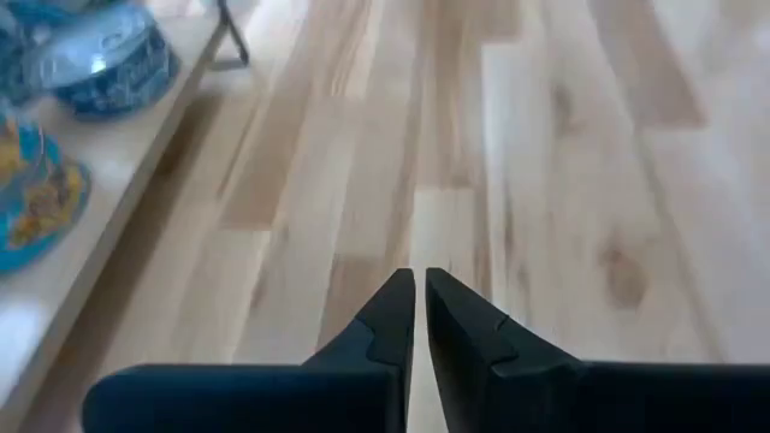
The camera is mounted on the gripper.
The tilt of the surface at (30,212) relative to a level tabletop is 87 deg.
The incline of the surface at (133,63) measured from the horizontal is 74 deg.
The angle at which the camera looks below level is 56 deg.
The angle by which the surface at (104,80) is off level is 79 deg.
